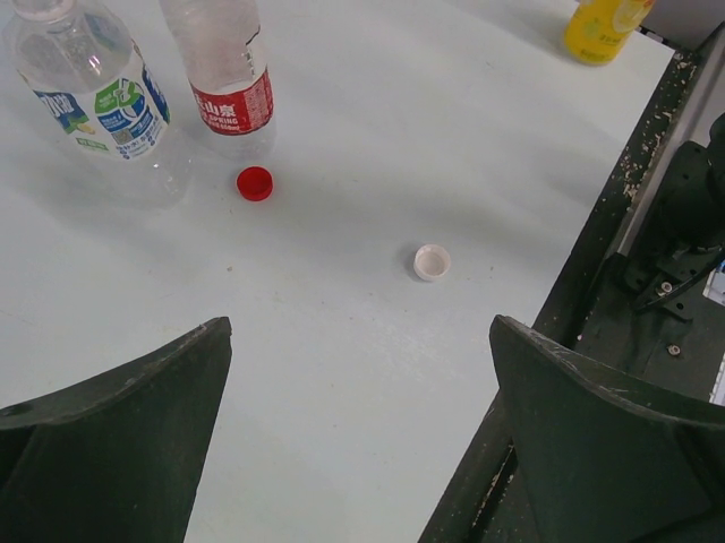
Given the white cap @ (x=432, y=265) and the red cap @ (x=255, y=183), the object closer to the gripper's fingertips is the white cap.
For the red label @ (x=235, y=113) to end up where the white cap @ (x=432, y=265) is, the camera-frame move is 165 mm to the right, 121 mm down and 43 mm forward.
